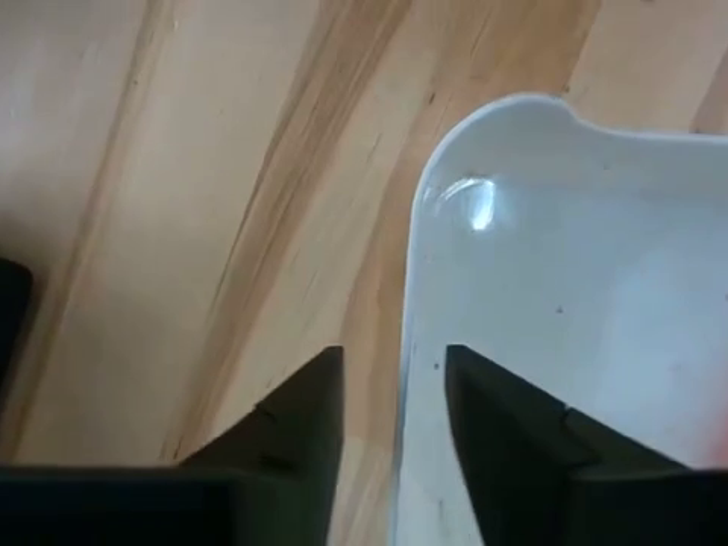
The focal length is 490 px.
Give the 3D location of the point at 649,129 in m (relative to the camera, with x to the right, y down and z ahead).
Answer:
(0.095, -0.048, 0.164)

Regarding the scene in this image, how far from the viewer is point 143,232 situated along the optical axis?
179 mm

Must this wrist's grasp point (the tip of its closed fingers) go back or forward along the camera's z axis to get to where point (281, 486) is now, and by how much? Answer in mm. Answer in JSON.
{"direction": "back", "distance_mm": 58}

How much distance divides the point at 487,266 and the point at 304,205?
0.07 meters

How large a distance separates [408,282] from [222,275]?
2.69 inches

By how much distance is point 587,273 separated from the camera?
17.0cm

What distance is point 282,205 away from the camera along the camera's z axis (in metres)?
0.17

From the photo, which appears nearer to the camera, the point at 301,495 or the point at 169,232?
the point at 301,495

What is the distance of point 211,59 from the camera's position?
170 millimetres

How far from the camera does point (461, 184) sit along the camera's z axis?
16.8 cm

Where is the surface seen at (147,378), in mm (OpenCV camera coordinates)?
(-84, 41, 187)

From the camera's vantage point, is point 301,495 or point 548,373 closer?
point 301,495

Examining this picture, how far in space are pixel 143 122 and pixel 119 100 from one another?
0.01 m

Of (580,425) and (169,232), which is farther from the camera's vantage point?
(169,232)

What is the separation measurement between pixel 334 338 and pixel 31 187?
0.13 meters

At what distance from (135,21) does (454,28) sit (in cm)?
11.0

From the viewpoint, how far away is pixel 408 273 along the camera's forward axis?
0.576 feet

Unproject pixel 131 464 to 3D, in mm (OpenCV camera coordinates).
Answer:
(-97, 80, 199)

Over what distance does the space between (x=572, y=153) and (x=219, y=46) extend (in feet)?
0.41

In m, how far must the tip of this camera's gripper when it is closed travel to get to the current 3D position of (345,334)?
0.07

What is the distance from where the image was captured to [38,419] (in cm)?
19.3

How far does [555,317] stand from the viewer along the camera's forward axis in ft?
0.56

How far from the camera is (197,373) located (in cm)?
18.6

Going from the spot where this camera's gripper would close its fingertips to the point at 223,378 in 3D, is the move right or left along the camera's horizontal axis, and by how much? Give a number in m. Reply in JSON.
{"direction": "left", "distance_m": 0.061}

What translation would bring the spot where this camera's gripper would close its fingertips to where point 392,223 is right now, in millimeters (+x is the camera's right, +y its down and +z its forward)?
(2, -37, 64)
